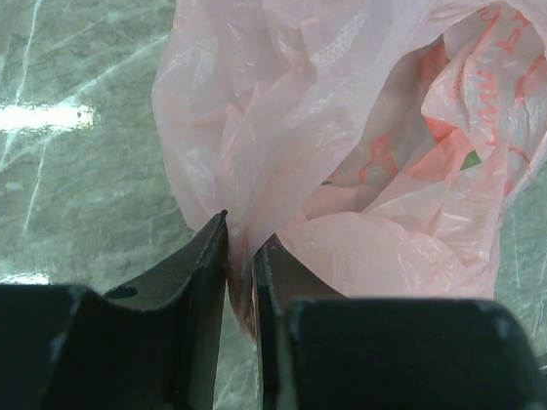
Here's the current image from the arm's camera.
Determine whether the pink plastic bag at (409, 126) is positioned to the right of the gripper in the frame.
Yes
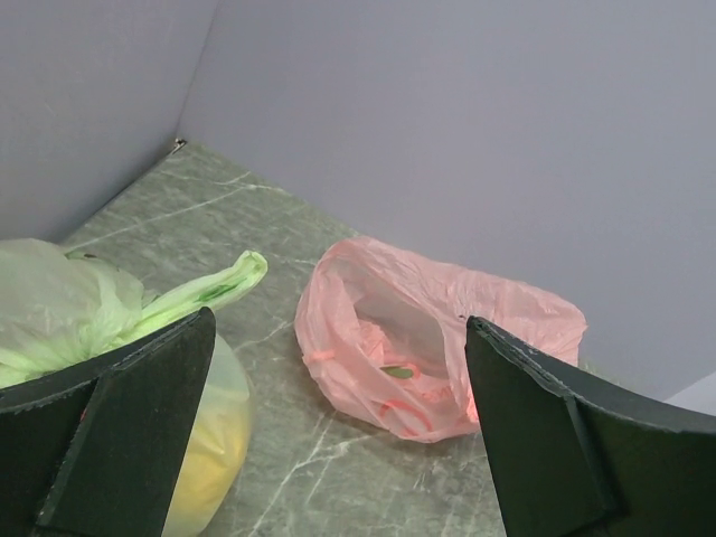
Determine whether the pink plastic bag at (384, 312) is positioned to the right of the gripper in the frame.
Yes
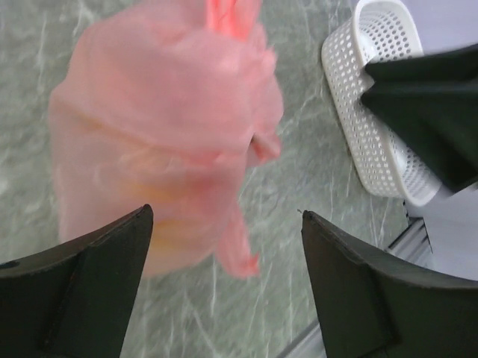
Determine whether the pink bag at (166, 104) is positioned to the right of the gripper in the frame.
No
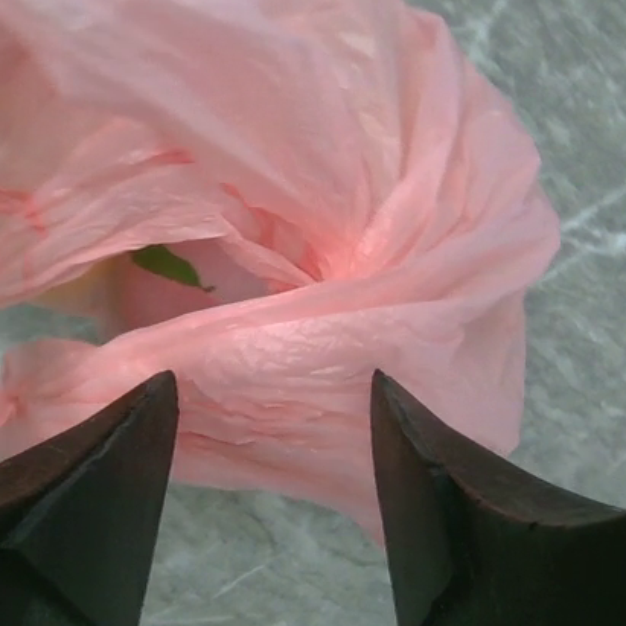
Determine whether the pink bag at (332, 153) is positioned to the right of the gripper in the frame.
Yes
